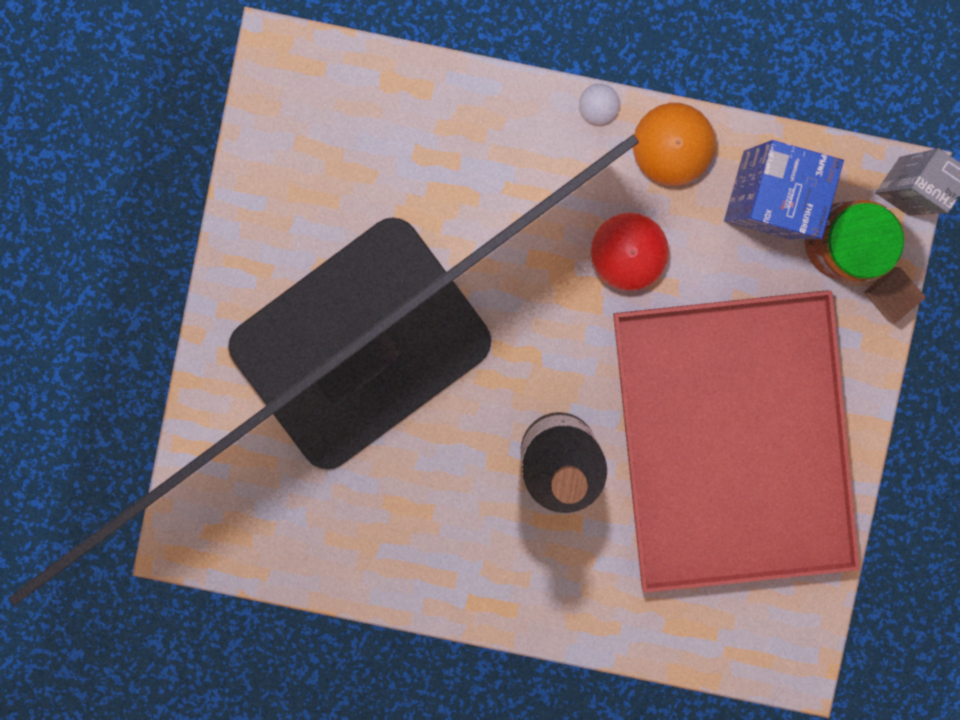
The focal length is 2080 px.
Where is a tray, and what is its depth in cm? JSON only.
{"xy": [736, 441], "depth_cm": 204.5}
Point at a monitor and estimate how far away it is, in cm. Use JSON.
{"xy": [332, 324], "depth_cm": 203.5}
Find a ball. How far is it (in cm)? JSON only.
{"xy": [599, 104], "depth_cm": 199.1}
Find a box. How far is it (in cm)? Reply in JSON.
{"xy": [922, 183], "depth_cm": 185.1}
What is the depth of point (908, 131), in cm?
287.7
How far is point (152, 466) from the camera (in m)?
2.912
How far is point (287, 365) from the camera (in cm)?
203.7
